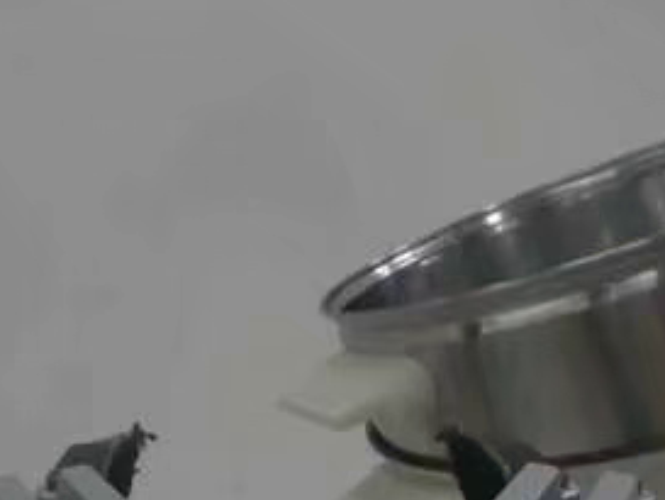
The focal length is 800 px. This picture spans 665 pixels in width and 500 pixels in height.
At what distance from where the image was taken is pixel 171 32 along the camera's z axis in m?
0.63

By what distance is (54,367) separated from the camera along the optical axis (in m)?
0.63

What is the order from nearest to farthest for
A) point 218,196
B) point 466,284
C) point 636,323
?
1. point 636,323
2. point 466,284
3. point 218,196

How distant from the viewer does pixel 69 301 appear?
0.63 metres

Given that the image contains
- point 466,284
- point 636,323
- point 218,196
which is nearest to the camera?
point 636,323

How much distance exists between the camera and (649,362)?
11.82 inches

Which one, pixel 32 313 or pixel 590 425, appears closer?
pixel 590 425

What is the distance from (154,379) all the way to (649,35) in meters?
0.53

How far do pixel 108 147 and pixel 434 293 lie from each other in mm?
287

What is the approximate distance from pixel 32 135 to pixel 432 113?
32.9 centimetres

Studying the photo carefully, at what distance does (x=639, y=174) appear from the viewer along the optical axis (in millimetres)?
533

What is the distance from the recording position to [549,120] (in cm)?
71.7

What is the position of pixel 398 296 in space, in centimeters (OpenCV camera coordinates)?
(3.9, 2.8, 49.5)

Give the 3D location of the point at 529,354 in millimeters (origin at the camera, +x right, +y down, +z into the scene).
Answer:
(74, 40, 312)

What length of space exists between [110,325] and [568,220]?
357 millimetres

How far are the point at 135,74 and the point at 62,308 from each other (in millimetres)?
196

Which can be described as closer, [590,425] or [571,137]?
[590,425]

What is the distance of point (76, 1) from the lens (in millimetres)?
610

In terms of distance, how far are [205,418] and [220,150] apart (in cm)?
22.3

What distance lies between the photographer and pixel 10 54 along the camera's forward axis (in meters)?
0.60

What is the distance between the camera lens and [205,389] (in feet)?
2.17

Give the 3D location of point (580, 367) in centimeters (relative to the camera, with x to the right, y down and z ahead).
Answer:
(9.1, 4.3, 30.7)
